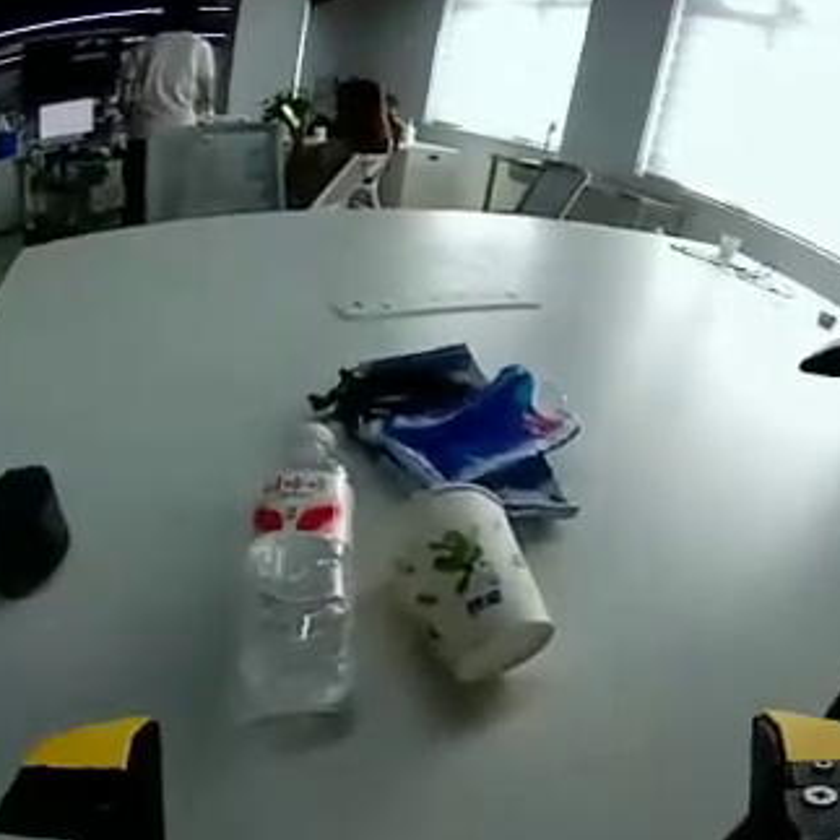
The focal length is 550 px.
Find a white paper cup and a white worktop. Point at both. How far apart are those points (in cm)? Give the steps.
White paper cup: at (472, 583), depth ≈ 24.0 cm
White worktop: at (651, 646), depth ≈ 29.3 cm
Offset in the image plane ≈ 11.7 cm
Depth offset = 29.3 - 24.0 = 5.3 cm
Total distance = sqrt(offset in the image plane^2 + depth offset^2) = sqrt(11.7^2 + 5.3^2) = 12.8 cm
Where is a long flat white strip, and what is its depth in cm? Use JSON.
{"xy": [433, 305], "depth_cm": 64.9}
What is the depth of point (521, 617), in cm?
23.2
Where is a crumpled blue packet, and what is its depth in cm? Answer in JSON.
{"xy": [482, 427], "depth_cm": 38.6}
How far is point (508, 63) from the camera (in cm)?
315.0
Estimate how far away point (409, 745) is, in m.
0.227
